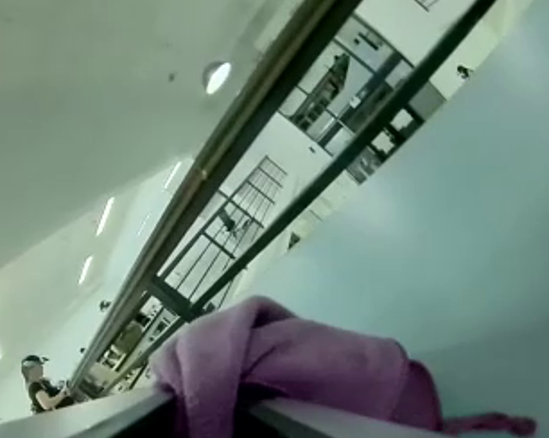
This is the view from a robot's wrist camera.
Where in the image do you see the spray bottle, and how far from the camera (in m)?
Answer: I'd need a view that shows the spray bottle, and this one doesn't.
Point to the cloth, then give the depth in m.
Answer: 293,359, 0.10 metres
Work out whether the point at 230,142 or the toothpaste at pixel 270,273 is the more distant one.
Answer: I don't see the toothpaste anywhere in the frame.
